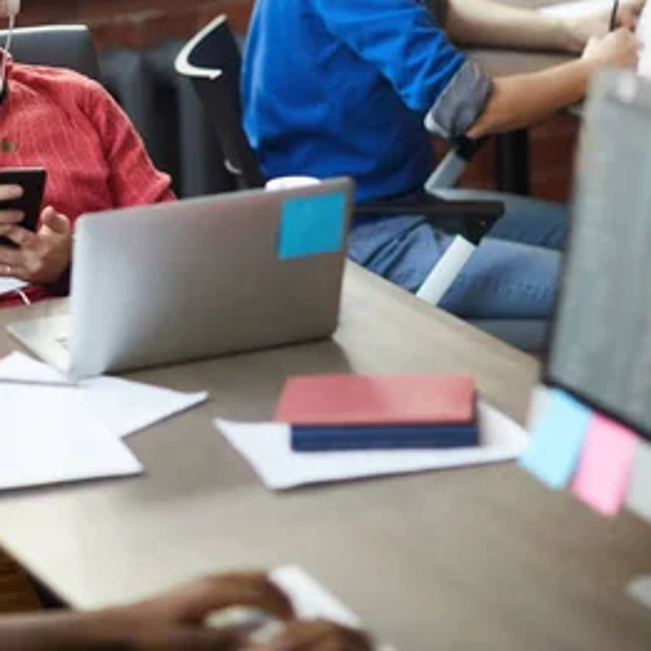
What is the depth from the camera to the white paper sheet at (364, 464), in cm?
229.7
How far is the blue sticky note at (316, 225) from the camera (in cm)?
252.5
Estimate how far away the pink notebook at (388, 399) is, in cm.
237.9
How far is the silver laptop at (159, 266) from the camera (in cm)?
251.2
